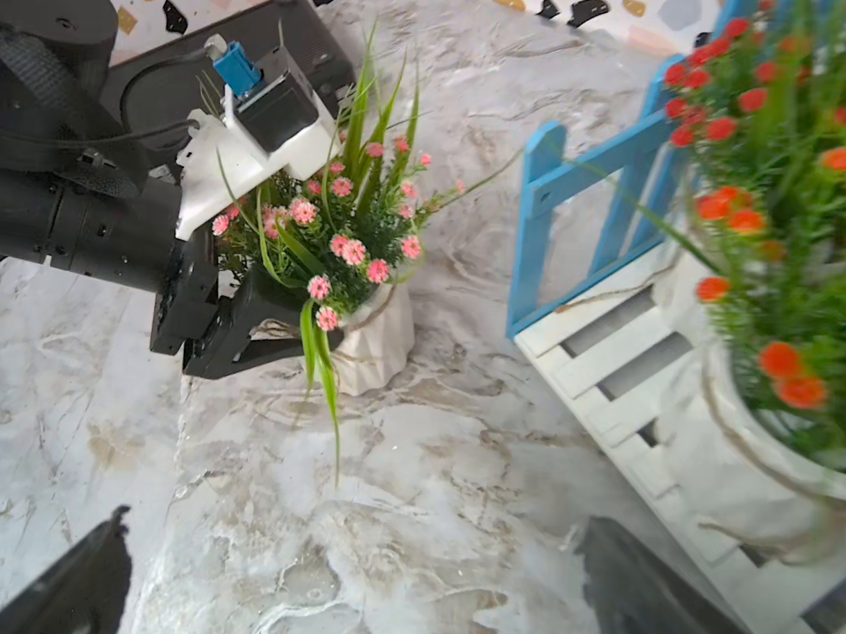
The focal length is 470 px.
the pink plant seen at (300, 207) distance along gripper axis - 156 mm.
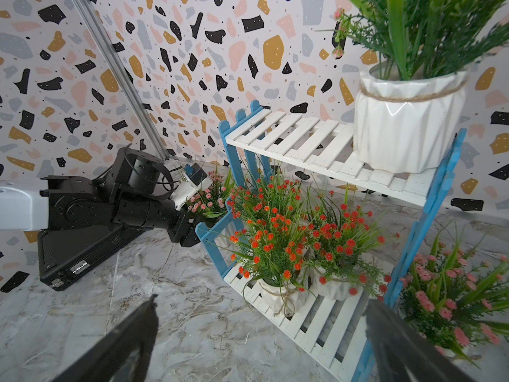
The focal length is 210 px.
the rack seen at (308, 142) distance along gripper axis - 222 mm.
